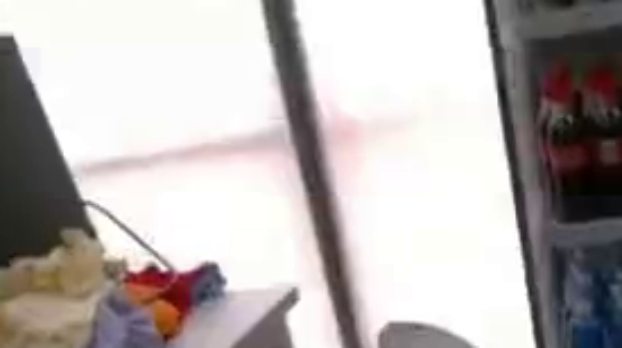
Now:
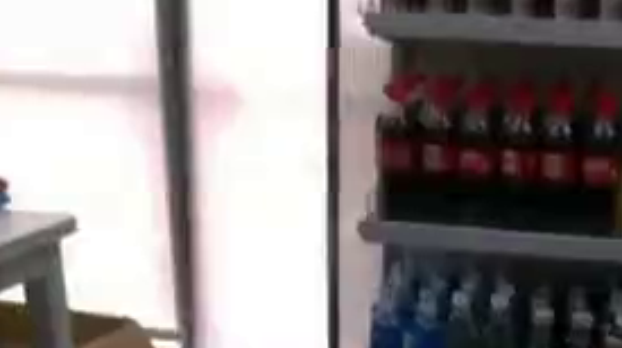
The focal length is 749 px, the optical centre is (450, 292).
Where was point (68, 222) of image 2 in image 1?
[291, 294]
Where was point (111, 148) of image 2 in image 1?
[254, 204]
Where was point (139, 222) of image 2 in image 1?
[292, 269]
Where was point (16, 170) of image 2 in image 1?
[170, 243]
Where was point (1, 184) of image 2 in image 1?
[213, 267]
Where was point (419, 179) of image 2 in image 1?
[597, 175]
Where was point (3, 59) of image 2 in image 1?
[140, 142]
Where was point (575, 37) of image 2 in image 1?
out of view
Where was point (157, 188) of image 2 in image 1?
[303, 233]
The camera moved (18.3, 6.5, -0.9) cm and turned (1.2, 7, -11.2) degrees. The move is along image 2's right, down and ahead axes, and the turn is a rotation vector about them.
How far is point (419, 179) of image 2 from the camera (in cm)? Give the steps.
Match in image 1: (597, 175)
Lens distortion: small
With the camera's turn undone = (597, 175) rotated by (-1.2, -7, 11.2) degrees = (522, 214)
Parallax in x = 522 - 419 = 103 px
Pixels from centre = 522 - 450 = 72 px
Depth = (focal length · move right - pixels from centre · move ahead) / parallax = (749 · 18.3 - 72 · (-0.9)) / 103 = (13706.7 - (-64.8)) / 103 = 13771.5 / 103 = 133.7 cm
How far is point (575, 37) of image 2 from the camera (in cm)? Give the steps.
Match in image 1: out of view, so can't triangulate
Depth ≈ 123.0 cm
